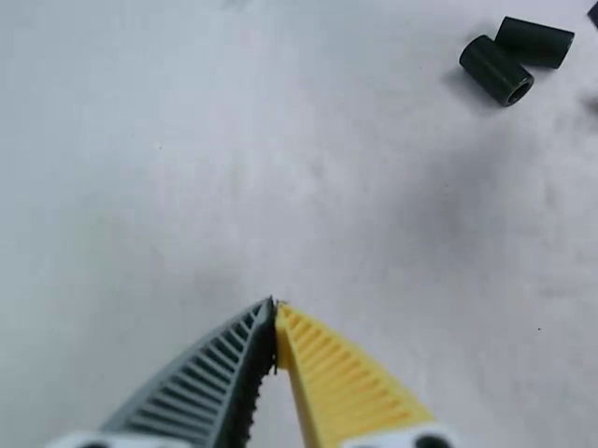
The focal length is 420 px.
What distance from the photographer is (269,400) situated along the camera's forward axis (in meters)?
0.168

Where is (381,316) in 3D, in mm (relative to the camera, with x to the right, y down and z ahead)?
(34, 38, 175)

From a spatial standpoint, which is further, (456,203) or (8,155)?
(8,155)

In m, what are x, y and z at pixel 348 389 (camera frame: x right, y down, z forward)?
(0.010, 0.035, 0.091)

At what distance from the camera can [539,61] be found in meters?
0.203

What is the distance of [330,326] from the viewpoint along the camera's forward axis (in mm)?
176

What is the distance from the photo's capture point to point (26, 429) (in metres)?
0.175

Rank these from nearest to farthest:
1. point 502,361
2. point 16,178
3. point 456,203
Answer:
1. point 502,361
2. point 456,203
3. point 16,178

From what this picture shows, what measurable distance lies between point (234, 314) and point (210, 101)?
0.382 feet

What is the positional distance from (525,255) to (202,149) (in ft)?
0.520

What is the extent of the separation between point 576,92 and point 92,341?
0.810 feet

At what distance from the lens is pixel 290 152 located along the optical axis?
0.210 metres

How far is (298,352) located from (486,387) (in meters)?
0.095

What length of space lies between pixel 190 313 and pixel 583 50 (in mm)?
223

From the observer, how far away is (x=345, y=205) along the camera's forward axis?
7.68 inches

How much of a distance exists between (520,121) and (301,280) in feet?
0.411

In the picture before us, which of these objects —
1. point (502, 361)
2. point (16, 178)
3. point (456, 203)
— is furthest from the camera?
point (16, 178)

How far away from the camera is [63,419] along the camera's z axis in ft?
0.573

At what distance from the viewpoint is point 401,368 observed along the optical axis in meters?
0.166

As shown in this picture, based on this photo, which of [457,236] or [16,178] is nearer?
[457,236]

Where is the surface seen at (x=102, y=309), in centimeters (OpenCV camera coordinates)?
(-8.9, 3.8, 19.1)

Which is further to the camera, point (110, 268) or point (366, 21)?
point (366, 21)

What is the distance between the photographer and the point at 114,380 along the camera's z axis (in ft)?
0.584
